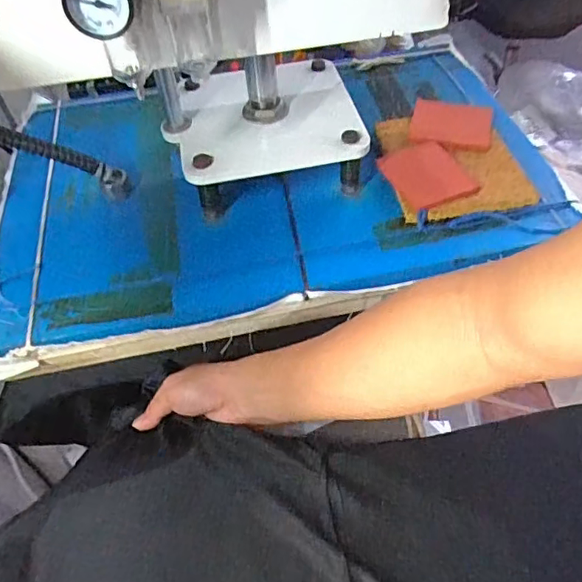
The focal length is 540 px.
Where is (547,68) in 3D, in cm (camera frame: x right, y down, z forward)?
(103.0, -89.3, 209.3)

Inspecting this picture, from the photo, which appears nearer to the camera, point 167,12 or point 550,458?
point 167,12

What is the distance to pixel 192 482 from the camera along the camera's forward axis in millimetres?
460

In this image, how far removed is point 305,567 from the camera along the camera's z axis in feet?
1.313

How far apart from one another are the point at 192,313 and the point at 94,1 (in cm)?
27.4

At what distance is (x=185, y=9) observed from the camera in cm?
36.9

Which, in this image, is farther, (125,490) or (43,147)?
(43,147)

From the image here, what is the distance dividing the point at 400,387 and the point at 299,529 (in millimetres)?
130

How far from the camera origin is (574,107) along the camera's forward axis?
2.025 metres

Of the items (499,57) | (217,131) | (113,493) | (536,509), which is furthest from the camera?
(499,57)

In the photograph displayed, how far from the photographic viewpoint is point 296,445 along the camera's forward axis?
46.5cm

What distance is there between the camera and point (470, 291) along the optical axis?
14.41 inches

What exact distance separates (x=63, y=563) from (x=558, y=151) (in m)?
2.142

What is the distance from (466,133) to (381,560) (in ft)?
1.477

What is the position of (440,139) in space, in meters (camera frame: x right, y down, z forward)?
(0.172, -0.175, 0.611)

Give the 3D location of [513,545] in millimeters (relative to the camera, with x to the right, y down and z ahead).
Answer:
(162, 184, 399)

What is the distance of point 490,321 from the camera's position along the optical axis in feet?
1.150

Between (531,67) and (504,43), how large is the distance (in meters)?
0.166

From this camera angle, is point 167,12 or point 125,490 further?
point 125,490

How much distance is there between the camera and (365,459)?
455 mm

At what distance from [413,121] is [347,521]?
0.441m

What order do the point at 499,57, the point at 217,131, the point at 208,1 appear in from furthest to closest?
the point at 499,57 → the point at 217,131 → the point at 208,1

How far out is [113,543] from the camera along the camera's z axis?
0.435 m
